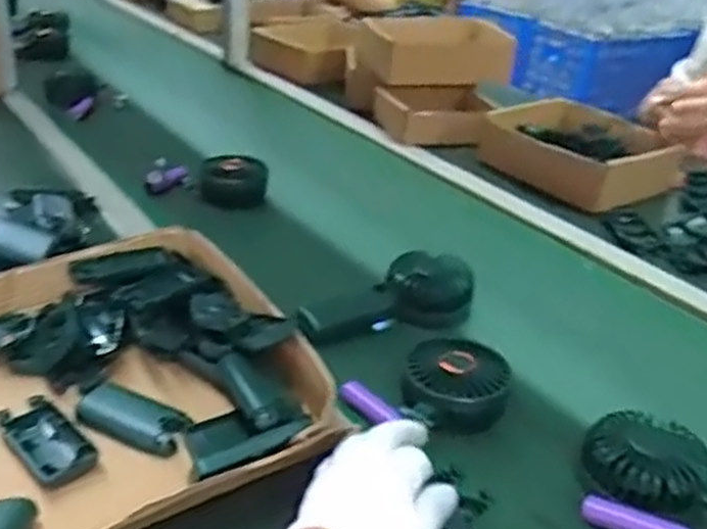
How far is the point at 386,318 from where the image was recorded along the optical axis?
2.504 feet

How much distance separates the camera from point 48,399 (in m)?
0.614

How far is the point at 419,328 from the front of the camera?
78.0 centimetres

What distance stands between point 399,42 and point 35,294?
0.732 metres

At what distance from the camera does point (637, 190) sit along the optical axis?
3.443 ft

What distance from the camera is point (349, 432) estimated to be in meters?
0.561

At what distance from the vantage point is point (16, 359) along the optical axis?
0.658 m

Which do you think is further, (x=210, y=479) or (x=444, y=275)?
(x=444, y=275)

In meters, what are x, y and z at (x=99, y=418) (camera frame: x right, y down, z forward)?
(-0.191, 0.116, 0.594)

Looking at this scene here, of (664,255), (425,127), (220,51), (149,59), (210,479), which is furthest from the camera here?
(149,59)

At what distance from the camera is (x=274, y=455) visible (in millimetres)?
534

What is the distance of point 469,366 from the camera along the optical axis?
651mm

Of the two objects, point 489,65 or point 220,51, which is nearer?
point 489,65

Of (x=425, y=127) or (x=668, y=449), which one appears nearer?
(x=668, y=449)

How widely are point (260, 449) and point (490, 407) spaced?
0.200 m

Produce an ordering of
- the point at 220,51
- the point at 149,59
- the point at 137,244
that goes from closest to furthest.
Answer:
the point at 137,244 < the point at 220,51 < the point at 149,59

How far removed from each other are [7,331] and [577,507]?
0.482 metres

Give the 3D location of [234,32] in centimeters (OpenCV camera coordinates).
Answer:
(-22.2, -43.3, 147.5)

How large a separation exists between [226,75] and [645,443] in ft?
3.884

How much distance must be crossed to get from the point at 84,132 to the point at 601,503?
974 mm

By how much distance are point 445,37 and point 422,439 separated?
0.813 meters

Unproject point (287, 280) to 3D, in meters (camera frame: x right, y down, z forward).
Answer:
(-0.068, 0.016, 0.824)

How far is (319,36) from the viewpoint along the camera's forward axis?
144.7cm
